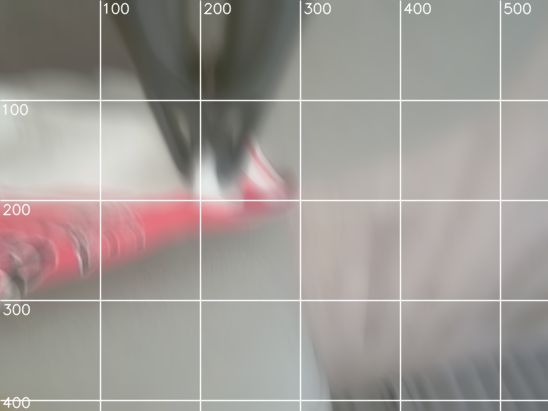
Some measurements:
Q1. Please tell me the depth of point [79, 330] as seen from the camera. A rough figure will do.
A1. 21 inches

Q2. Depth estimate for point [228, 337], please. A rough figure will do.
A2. 26 inches

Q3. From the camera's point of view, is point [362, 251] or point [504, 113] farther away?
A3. Point [362, 251]

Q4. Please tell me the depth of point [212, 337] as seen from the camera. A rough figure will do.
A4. 25 inches

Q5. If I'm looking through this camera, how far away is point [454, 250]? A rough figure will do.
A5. 61 inches

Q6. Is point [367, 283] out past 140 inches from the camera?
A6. No

